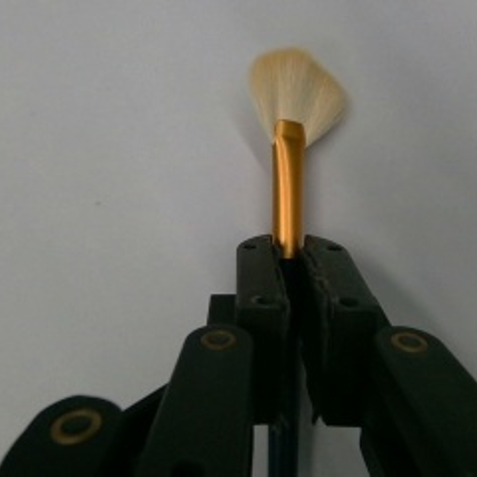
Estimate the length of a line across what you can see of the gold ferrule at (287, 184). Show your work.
Actual size ≈ 3.0 cm
Endpoints: (284, 257), (290, 122)
Apparent size = sqrt((290 - 284)^2 + (257 - 122)^2) = 135 px
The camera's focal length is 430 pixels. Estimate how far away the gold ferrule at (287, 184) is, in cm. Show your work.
Distance from the camera = focal length * actual size / apparent size = 430 * 3.0 / 135 = 9.6 cm
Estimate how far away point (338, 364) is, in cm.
7.1
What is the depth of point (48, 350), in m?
0.117
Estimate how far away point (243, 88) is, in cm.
12.3
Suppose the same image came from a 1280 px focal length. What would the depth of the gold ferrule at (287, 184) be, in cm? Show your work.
Distance from the camera = focal length * actual size / apparent size = 1280 * 3.0 / 135 = 28.4 cm
